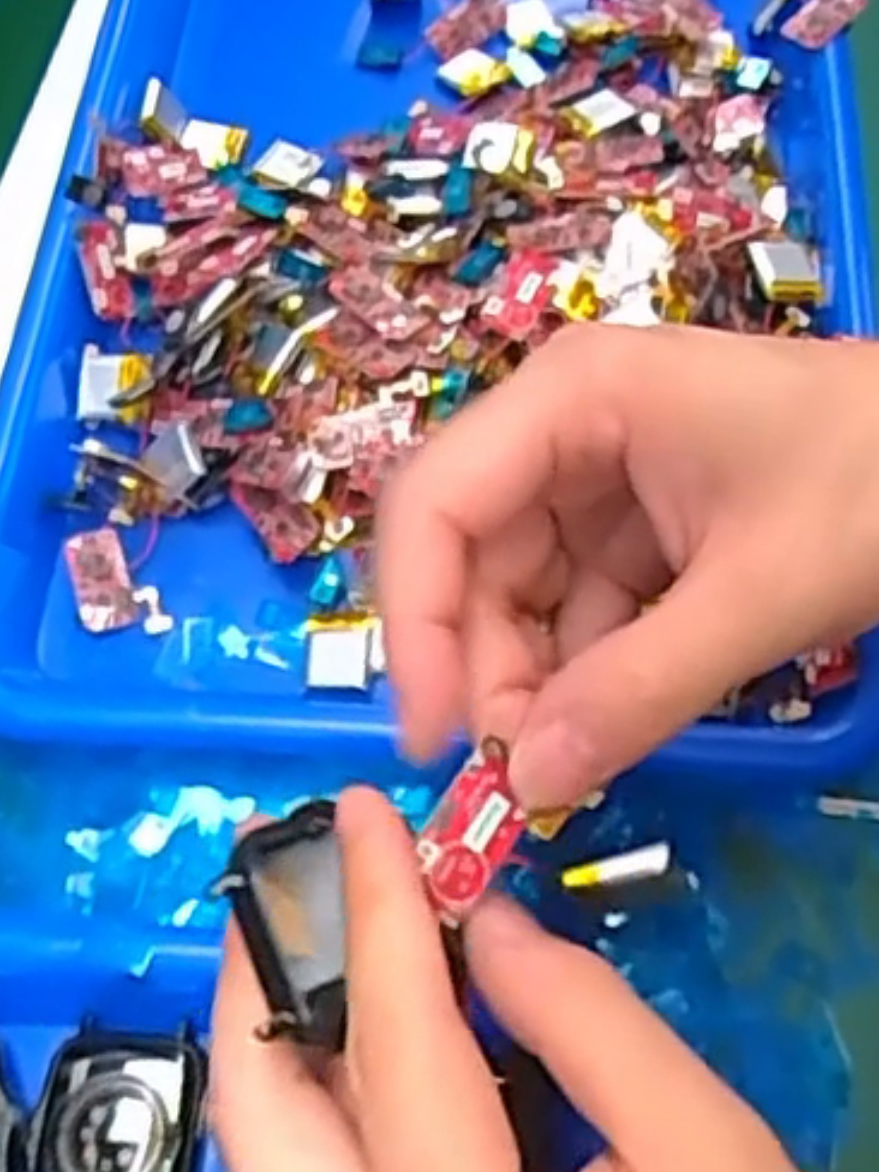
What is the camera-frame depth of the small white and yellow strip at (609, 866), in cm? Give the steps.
Opposite edges: (562, 887), (672, 856)
True span across the view ≈ 2.1 cm
Apparent span = √((672 - 562)² + (887 - 856)²) = 114 px
Focal length ≈ 1340 px
Depth = focal length × true span / apparent span = 1340 × 2.1 / 114 = 24.7 cm
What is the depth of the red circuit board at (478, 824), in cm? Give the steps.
Opposite edges: (493, 742), (452, 929)
True span across the view ≈ 3.4 cm
Apparent span = √((493 - 452)² + (929 - 742)²) = 191 px
Depth = focal length × true span / apparent span = 1340 × 3.4 / 191 = 23.9 cm
